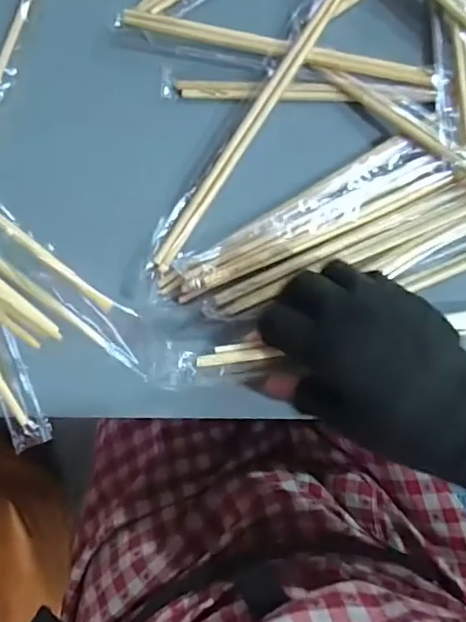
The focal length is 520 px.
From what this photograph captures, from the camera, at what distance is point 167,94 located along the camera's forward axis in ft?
1.209

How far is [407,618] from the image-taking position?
266 mm

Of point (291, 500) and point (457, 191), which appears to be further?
point (291, 500)

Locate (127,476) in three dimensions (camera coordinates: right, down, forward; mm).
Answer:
(-90, 140, 445)

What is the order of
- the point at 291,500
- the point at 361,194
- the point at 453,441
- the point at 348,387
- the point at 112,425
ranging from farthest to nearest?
1. the point at 112,425
2. the point at 291,500
3. the point at 361,194
4. the point at 348,387
5. the point at 453,441

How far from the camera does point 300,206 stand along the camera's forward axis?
353 millimetres

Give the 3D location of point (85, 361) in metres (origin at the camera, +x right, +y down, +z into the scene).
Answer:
(-0.100, 0.034, 0.355)

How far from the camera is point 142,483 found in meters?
0.426

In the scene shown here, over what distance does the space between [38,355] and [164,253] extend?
11.0 centimetres

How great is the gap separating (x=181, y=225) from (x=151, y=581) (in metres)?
0.268

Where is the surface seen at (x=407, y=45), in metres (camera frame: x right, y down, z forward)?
(0.124, -0.189, 0.372)

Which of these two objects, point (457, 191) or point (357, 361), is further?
point (457, 191)

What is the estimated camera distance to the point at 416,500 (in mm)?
397

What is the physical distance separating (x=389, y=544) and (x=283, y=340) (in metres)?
0.207

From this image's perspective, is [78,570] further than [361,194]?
Yes

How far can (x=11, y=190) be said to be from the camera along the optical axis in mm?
347

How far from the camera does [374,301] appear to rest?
0.910ft

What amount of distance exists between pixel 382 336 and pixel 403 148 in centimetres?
15.7

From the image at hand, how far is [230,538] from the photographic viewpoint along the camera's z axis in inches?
15.59

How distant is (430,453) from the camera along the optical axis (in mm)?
250

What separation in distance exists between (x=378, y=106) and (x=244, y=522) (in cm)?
31.4

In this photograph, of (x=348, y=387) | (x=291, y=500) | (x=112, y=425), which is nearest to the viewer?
(x=348, y=387)

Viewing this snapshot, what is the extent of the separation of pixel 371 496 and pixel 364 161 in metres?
0.252
